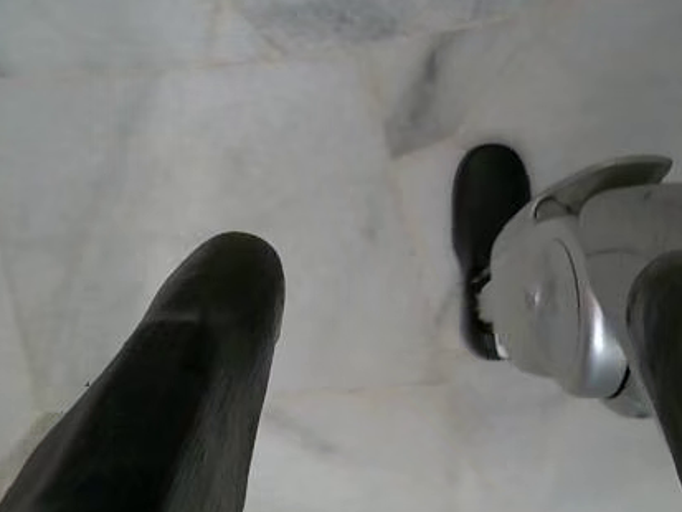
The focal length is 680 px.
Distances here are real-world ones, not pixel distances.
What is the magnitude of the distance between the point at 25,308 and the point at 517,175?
48.8 cm

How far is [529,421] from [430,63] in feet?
1.16

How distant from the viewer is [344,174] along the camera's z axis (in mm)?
615

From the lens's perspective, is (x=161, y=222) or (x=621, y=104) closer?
(x=621, y=104)

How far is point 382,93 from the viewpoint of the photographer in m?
0.60

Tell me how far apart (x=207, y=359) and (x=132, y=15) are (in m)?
0.61

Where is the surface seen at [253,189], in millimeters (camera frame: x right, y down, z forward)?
(-79, -62, 629)

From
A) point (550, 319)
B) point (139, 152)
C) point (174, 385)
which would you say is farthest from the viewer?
point (139, 152)

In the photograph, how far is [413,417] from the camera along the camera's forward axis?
0.65 m

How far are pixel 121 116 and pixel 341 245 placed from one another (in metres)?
0.23

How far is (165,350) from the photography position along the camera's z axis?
71 millimetres

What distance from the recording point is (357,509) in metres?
0.68

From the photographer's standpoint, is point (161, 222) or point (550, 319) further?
point (161, 222)

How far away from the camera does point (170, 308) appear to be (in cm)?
8.0

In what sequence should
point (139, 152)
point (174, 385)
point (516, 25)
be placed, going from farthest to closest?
point (139, 152) → point (516, 25) → point (174, 385)

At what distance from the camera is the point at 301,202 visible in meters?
0.63

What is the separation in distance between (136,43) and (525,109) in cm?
35.3

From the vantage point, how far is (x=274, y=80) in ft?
1.99

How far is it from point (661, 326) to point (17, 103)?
66.5 cm

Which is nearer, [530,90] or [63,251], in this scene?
[530,90]

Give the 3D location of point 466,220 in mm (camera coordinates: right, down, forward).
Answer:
(114, -32, 597)

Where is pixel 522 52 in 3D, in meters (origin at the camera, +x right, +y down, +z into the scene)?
(0.159, -0.179, 0.573)

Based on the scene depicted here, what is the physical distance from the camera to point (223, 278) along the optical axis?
0.09 meters
